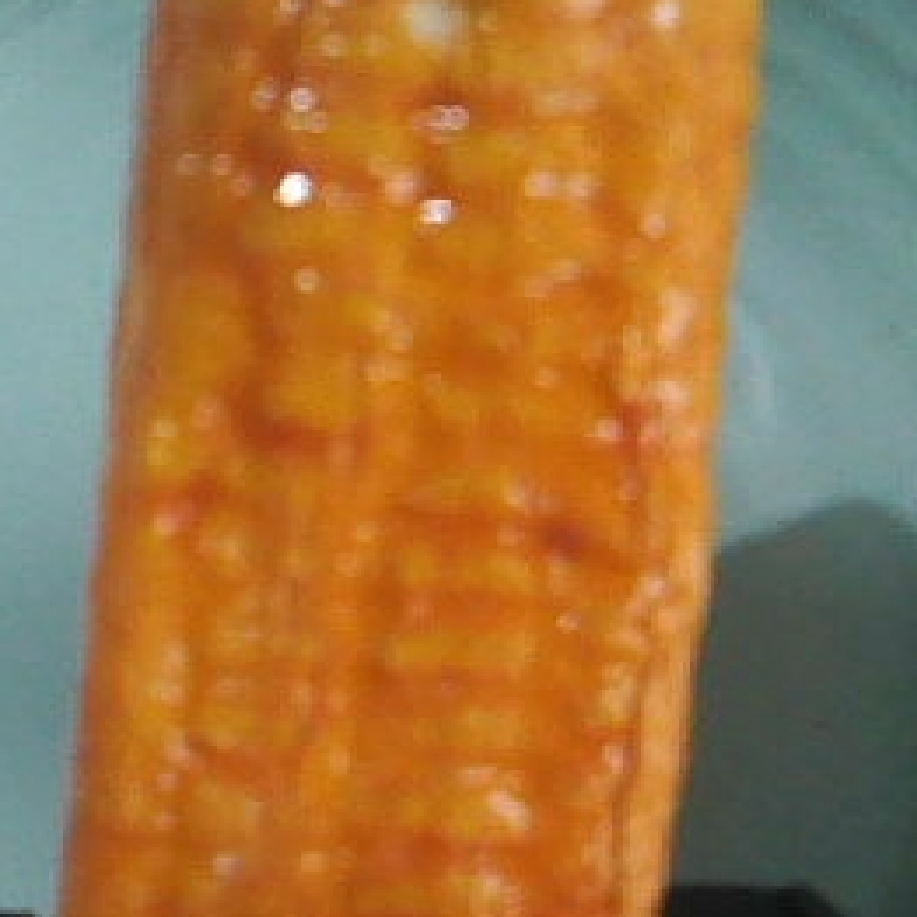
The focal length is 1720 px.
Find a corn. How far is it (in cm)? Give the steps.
Position in the image: (453, 71)
Edges: (94, 573), (696, 636)
Span in pixels = sqrt((696 - 94)**2 + (636 - 573)**2) = 605 px
Real span ~ 3.3 cm
Distance = focal length * real span / span in pixels = 1720 * 3.3 / 605 = 9.4 cm
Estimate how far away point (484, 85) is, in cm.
9.0
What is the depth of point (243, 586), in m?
0.091
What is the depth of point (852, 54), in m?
0.170
